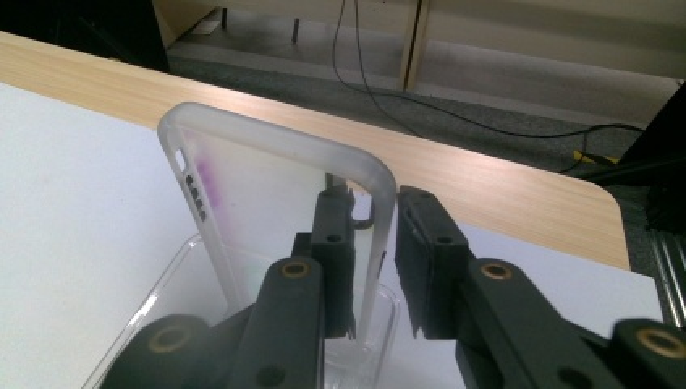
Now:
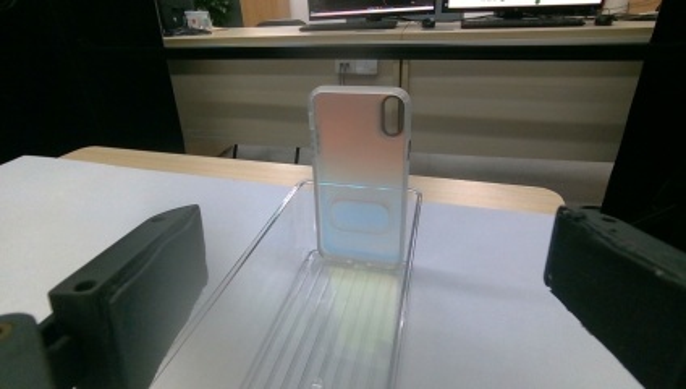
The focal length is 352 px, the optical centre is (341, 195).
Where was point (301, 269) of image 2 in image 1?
hidden
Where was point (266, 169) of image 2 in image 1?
[211, 100]
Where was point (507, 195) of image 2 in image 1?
[542, 193]
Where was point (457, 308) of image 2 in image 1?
out of view
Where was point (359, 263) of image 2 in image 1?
hidden
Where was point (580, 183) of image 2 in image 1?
[619, 95]
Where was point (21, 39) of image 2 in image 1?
out of view
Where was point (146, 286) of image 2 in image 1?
on the gripper
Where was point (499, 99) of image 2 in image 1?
out of view
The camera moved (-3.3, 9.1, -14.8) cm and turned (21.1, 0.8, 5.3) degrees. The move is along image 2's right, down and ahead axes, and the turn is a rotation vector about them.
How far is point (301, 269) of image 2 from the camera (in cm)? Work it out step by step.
In image 1: hidden, so can't triangulate
Depth by eye ≈ 30.0 cm
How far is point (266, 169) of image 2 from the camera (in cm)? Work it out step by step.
In image 1: (211, 100)
Lens distortion: small
Corrected for the turn = (211, 100) rotated by (-21.1, -0.8, -5.3) degrees = (206, 244)
Parallax in y = 244 − 169 = 75 px
Pixels from centre = 244 − 195 = 49 px
Depth = (focal length × move down − pixels from centre × move ahead) ÷ parallax = (352 × 9.1 − 49 × (-14.8)) ÷ 75 = (3203.2 − (-725.2)) ÷ 75 = 3928.4 ÷ 75 = 52.4 cm
